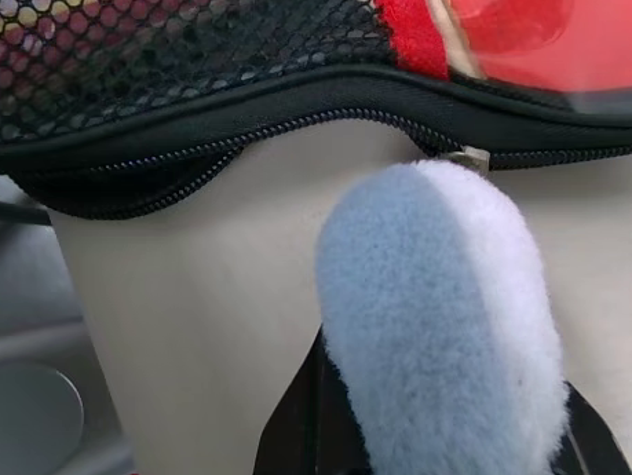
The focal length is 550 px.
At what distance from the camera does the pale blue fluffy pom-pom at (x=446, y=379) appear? Roughly 0.058 m.
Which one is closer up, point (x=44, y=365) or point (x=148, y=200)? Point (x=148, y=200).
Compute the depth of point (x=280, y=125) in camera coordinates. Roughly 0.129 m.
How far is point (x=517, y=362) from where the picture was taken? Roughly 0.059 m.
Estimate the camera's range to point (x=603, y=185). Roughly 0.122 m.
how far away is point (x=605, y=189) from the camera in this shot Roughly 0.122 m.
